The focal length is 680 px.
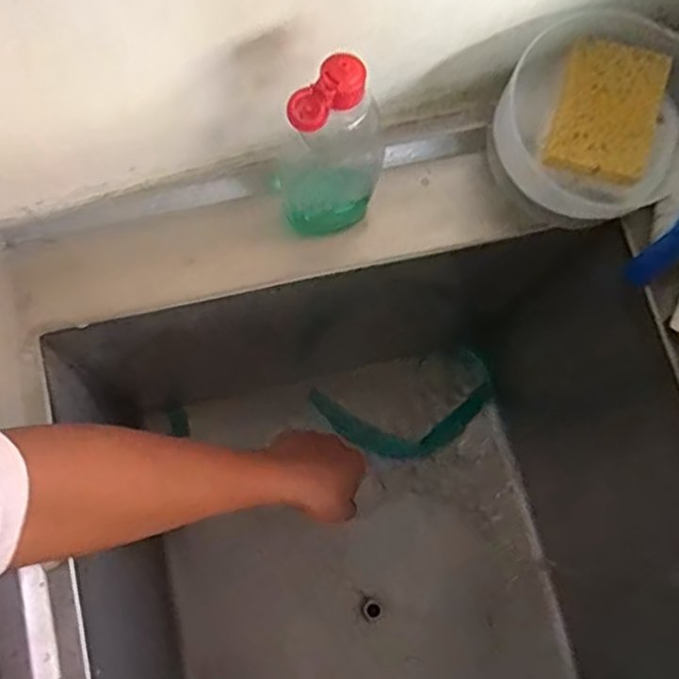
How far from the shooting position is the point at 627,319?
83.5 centimetres

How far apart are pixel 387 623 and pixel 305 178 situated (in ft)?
1.88

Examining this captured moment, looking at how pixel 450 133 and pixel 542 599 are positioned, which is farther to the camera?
pixel 542 599

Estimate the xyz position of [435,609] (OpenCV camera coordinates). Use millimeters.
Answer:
(117, 333, 835)

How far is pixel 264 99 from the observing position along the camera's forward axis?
475 mm

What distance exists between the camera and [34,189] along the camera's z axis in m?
0.48

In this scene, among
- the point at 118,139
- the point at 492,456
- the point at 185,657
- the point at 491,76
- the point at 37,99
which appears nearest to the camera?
the point at 37,99

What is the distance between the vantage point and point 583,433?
0.87 metres

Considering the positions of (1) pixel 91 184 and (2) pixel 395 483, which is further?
(2) pixel 395 483

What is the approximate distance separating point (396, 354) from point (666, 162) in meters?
0.42

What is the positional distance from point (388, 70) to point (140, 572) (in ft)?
1.99

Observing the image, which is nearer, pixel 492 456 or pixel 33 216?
pixel 33 216

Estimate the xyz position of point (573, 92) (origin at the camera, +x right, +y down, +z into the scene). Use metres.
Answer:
(0.171, -0.180, 0.518)

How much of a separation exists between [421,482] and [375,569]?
0.399 ft

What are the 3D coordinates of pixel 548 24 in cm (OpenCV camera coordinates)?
(14.8, -22.3, 50.4)

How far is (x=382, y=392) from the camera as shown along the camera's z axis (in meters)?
0.90

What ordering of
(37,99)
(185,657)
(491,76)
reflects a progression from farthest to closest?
(185,657)
(491,76)
(37,99)

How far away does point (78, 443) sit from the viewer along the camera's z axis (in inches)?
13.75

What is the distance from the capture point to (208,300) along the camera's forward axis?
1.691 ft

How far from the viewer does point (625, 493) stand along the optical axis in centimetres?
84.2

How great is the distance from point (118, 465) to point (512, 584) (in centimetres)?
62.7

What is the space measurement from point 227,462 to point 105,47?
26.5 cm

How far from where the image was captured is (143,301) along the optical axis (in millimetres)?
503
